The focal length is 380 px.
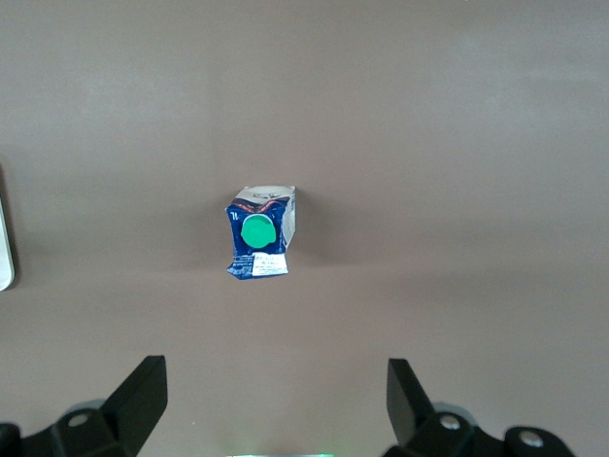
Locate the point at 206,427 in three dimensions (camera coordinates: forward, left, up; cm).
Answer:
(64.8, 17.1, -34.6)

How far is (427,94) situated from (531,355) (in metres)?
0.458

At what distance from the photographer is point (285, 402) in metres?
0.637

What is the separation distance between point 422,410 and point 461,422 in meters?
0.013

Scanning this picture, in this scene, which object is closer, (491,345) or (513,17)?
(513,17)

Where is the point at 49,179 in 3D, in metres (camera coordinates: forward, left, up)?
(0.554, 0.379, 0.073)

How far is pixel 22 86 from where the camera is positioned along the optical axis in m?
0.526

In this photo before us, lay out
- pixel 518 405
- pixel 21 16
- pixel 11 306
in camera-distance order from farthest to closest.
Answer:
pixel 518 405, pixel 11 306, pixel 21 16

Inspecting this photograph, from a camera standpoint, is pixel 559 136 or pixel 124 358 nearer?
pixel 559 136

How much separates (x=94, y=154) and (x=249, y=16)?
0.968 ft

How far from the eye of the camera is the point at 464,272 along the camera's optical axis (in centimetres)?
58.7

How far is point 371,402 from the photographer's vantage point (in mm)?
637

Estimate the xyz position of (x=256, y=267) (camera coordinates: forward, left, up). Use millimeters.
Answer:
(383, 48, -40)

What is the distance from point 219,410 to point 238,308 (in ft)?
0.636

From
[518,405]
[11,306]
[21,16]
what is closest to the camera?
[21,16]

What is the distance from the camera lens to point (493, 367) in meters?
0.622

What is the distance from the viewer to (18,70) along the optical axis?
52.2 cm

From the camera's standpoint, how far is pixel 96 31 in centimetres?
51.1

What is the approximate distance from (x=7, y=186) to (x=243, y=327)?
412 mm

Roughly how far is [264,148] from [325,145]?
89 mm

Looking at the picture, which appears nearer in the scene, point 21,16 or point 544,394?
point 21,16

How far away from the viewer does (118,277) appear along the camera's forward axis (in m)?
0.587

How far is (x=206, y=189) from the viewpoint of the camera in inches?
21.96
